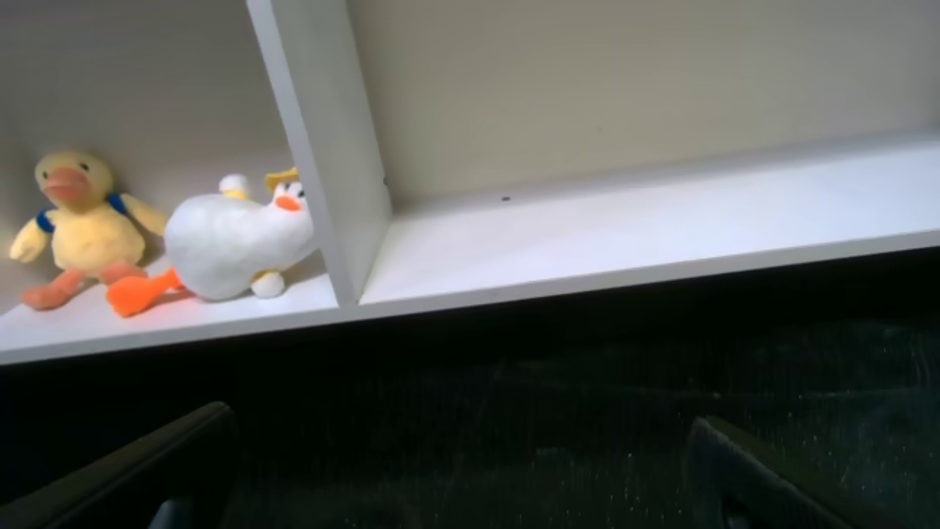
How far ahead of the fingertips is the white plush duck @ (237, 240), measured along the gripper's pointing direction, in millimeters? That'd be 221 mm.
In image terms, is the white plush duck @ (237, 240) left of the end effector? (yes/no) Yes
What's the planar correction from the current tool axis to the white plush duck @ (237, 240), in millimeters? The gripper should go 161 mm left and 64 mm down.
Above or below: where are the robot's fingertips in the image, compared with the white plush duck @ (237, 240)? The robot's fingertips appear below the white plush duck @ (237, 240) in the image.
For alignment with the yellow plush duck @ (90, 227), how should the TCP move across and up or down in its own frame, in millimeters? It's 321 mm left and 84 mm down.
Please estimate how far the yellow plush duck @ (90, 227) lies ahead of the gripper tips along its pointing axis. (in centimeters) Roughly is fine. 29 cm forward.
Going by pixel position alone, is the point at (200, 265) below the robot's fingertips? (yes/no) No.
